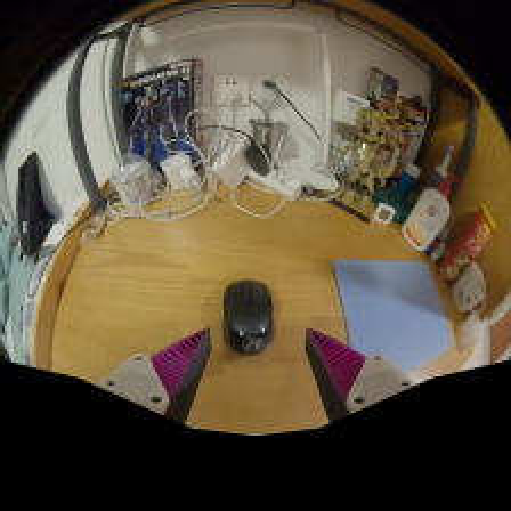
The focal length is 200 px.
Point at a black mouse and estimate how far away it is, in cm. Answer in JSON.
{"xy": [247, 304], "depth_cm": 22.6}
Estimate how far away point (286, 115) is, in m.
0.407
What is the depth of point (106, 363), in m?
0.186
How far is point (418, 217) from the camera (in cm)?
31.5
